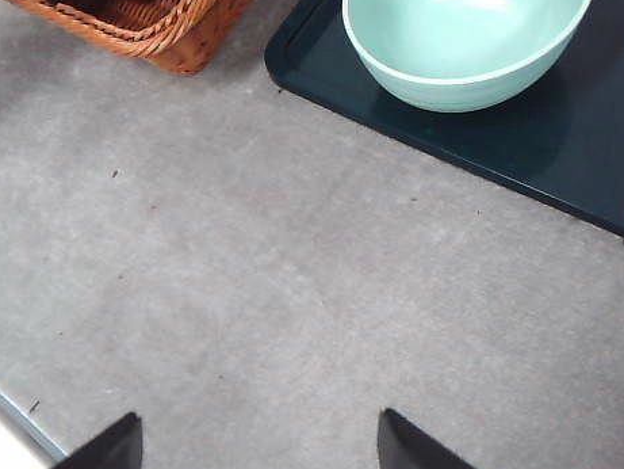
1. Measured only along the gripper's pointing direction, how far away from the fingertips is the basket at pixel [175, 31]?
27.8 cm from the fingertips.
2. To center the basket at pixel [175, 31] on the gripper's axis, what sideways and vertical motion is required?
To center the basket at pixel [175, 31] on the tool axis, the gripper moves 4.7 cm to the left and 8.0 cm up.
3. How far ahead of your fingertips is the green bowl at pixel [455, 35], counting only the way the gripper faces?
Close to 28.2 cm.
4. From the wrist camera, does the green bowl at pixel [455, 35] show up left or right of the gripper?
I'd say right.
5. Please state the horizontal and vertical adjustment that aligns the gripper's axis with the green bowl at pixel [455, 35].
It's 11.5 cm to the right and 7.8 cm up.
